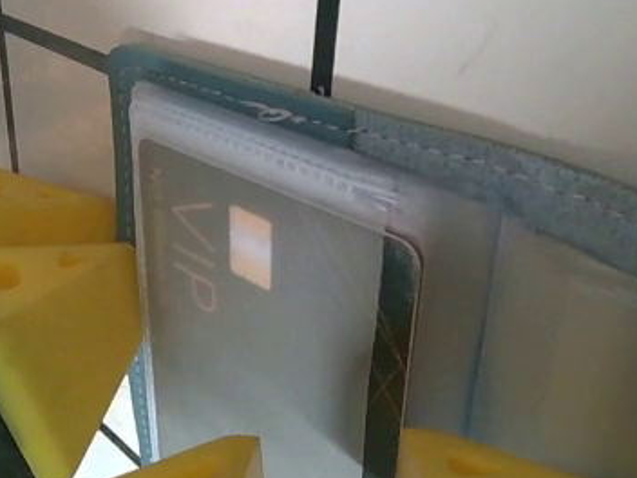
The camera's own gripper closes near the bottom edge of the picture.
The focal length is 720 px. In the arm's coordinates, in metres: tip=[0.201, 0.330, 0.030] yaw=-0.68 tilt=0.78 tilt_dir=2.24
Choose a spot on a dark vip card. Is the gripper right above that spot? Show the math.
Dark vip card: pixel (277, 326)
Where the gripper would land: (370, 439)
Offset right in the picture ≈ -0.016 m
Offset up in the picture ≈ 0.012 m
Picture right, in the arm's axes = (cos(yaw), sin(yaw)) = (cos(-0.68), sin(-0.68)) = (0.778, -0.629)
Picture up, in the arm's axes = (-sin(yaw), cos(yaw)) = (0.629, 0.778)
Move = offset right · picture right + offset up · picture up = -0.016 · (0.778, -0.629) + 0.012 · (0.629, 0.778) = (-0.005, 0.019) m
Goal = tip + move = (0.201, 0.330) + (-0.005, 0.019) = (0.196, 0.349) m
Length of the move = √((-0.005)² + 0.019²) = 0.01965 m
Lined up (within 0.02 m)? 0.01965 < 0.02, so yes
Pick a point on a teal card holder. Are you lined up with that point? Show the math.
Teal card holder: pixel (558, 214)
Where the gripper would land: (370, 439)
Offset right in the picture ≈ 0.021 m
Offset up in the picture ≈ 0.036 m
Picture right, in the arm's axes = (cos(yaw), sin(yaw)) = (cos(-0.68), sin(-0.68)) = (0.778, -0.629)
Picture up, in the arm's axes = (-sin(yaw), cos(yaw)) = (0.629, 0.778)
Move = offset right · picture right + offset up · picture up = 0.021 · (0.778, -0.629) + 0.036 · (0.629, 0.778) = (0.039, 0.015) m
Goal = tip + move = (0.201, 0.330) + (0.039, 0.015) = (0.240, 0.345) m
Length of the move = √(0.039² + 0.015²) = 0.042 m
Lined up (within 0.02 m)? 0.042 ≥ 0.02, so no
